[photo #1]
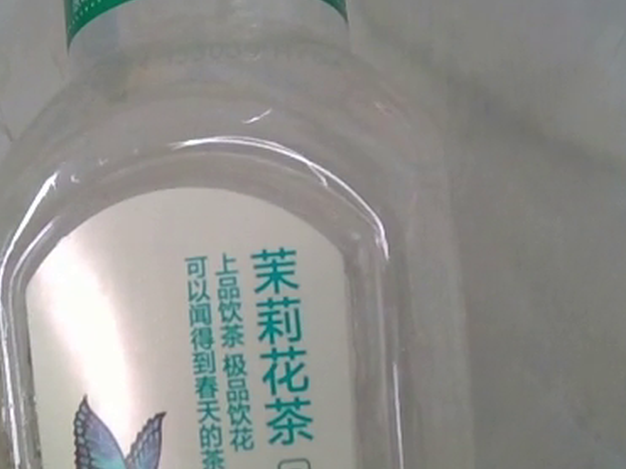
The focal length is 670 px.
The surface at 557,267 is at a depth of 195 mm.
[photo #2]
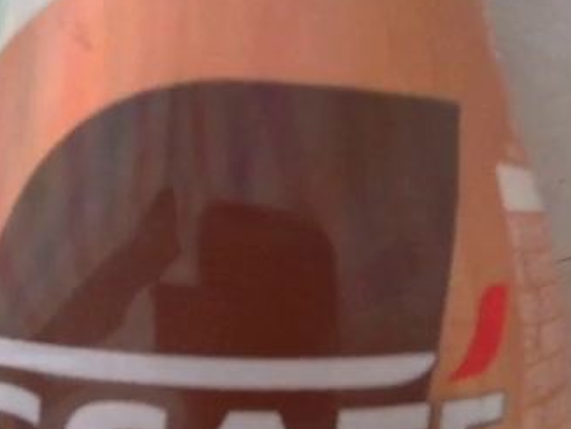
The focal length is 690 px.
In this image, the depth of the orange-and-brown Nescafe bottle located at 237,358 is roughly 49 mm.
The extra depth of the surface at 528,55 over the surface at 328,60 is 24 mm.
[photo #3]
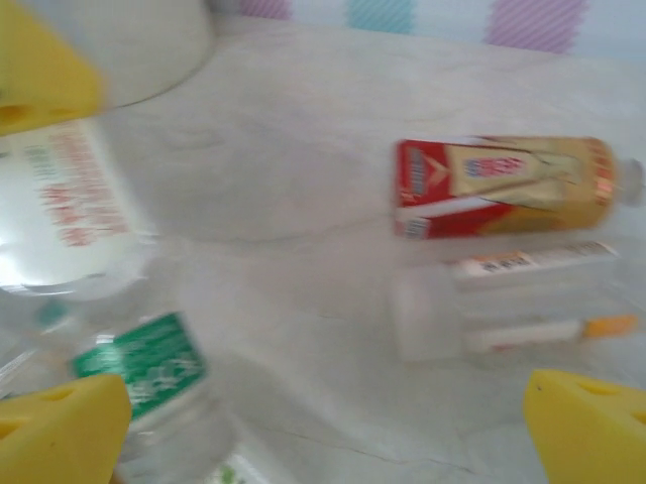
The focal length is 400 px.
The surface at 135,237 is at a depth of 133 mm.
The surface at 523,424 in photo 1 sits 179 mm from the camera.
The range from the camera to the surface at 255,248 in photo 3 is 328 mm.
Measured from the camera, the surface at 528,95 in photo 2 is 79 mm away.
